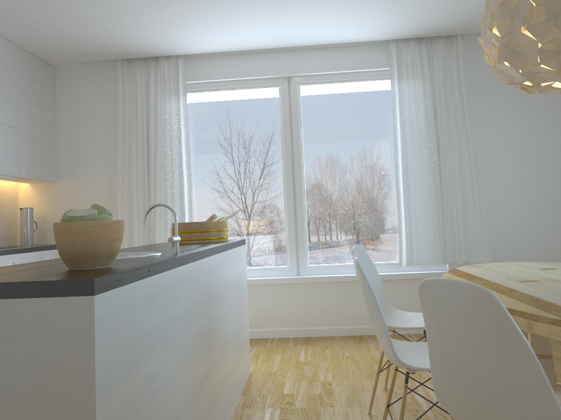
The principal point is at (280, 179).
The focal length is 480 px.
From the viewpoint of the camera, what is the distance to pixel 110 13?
3.69 m

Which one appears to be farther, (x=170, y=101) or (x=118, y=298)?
(x=170, y=101)

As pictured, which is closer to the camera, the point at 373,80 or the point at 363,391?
the point at 363,391

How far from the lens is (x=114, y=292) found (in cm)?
125

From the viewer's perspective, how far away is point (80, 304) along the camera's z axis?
114cm

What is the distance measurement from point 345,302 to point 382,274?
0.42 metres

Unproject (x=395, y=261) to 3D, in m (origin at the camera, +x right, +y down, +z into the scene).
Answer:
(1.08, 0.77, 4.53)

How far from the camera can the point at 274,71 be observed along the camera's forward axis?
184 inches

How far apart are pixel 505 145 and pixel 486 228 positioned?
30.9 inches

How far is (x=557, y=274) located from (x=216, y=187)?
3046 mm

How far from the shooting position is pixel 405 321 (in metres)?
2.84

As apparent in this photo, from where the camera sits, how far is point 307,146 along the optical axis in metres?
4.68

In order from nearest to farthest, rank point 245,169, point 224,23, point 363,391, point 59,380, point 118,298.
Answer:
point 59,380
point 118,298
point 363,391
point 224,23
point 245,169

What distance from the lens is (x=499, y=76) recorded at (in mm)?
2308

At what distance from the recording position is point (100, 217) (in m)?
1.47

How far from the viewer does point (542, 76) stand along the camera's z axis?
2126 mm

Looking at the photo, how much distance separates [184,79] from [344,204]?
1961 millimetres

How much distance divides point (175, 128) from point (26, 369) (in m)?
3.66

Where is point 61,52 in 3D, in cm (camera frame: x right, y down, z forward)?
(-201, -117, 444)

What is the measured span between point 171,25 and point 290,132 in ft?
4.87

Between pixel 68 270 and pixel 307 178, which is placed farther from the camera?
pixel 307 178

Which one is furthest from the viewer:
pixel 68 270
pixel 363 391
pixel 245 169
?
pixel 245 169

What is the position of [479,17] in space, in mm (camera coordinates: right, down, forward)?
(1674, -1370, 4088)
